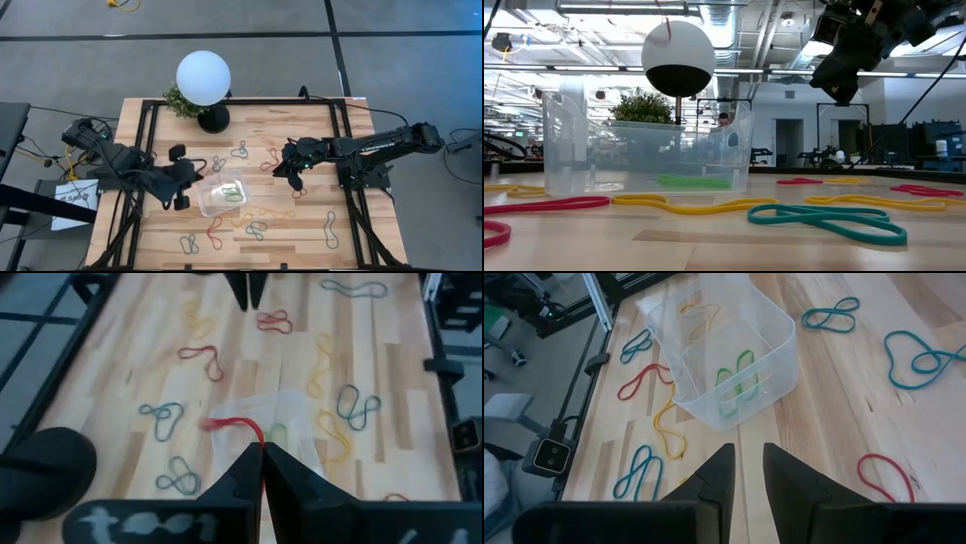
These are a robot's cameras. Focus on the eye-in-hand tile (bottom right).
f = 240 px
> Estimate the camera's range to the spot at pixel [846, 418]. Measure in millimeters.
roughly 246 millimeters
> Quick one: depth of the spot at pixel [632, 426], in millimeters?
roughly 364 millimeters
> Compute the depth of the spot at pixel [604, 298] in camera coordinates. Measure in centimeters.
roughly 54.9 centimeters
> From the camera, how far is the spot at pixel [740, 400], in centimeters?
roughly 25.8 centimeters
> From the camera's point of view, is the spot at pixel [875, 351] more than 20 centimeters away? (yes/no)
yes
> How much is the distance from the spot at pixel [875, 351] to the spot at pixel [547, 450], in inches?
roughly 17.6 inches
